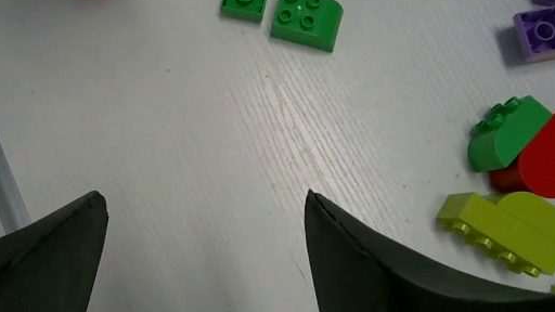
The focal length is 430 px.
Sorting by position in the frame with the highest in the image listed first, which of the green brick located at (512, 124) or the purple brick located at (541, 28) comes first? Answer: the purple brick
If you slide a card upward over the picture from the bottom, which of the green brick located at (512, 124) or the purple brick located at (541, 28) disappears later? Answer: the purple brick
